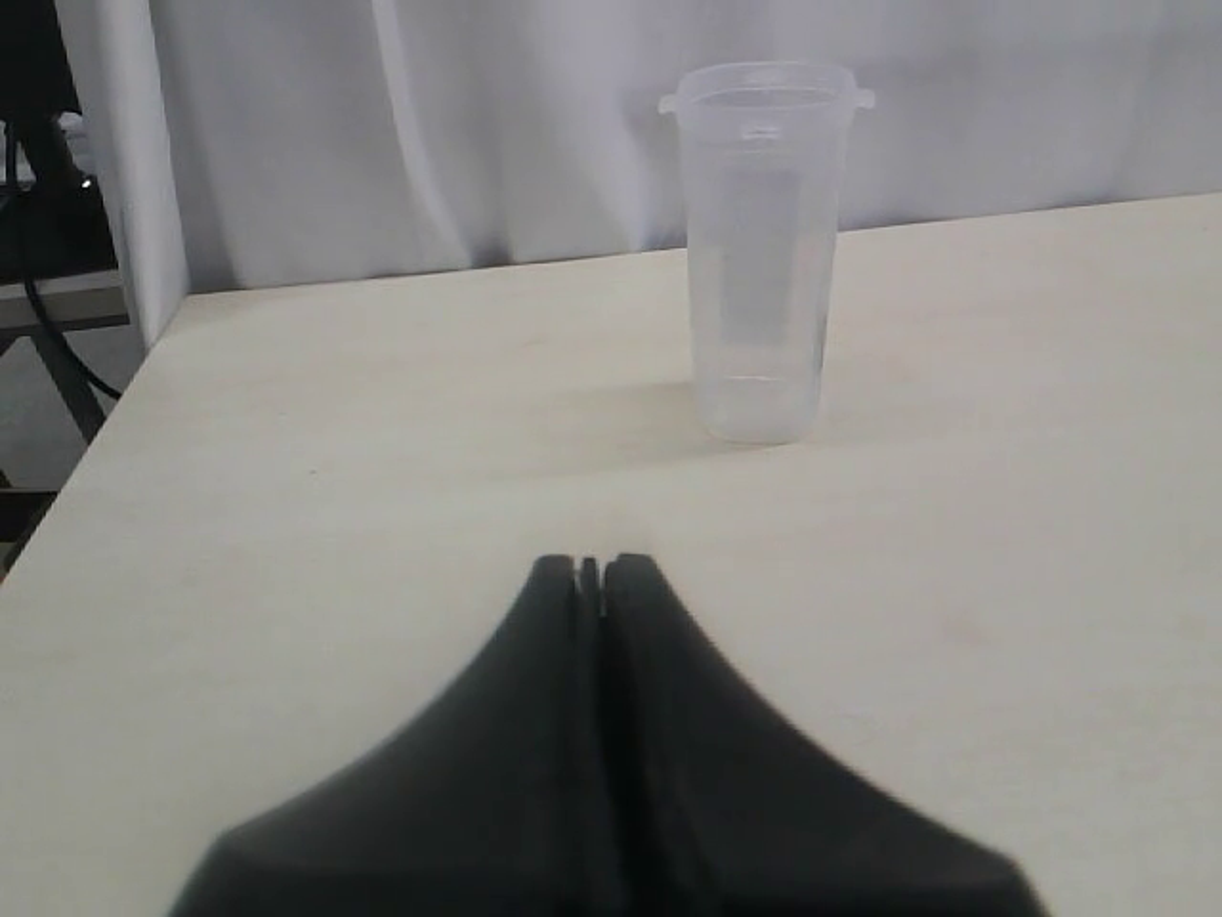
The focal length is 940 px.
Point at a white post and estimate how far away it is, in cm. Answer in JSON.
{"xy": [125, 153], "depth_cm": 58.2}
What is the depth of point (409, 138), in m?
0.617
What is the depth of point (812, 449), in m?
0.463
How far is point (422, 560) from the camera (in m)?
0.413
